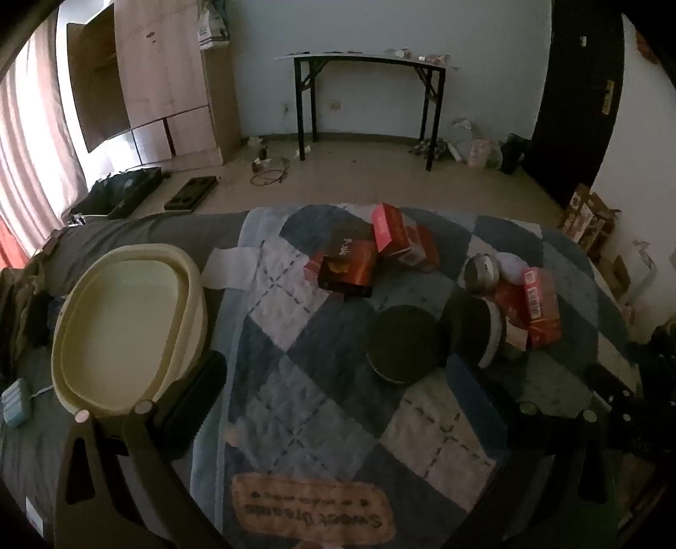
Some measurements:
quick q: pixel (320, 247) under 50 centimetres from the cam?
Yes.
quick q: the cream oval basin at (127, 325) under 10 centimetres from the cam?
No.
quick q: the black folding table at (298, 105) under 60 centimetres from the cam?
No.
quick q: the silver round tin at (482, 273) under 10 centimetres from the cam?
No.
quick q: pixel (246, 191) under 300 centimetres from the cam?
Yes.
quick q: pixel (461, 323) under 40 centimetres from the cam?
Yes.
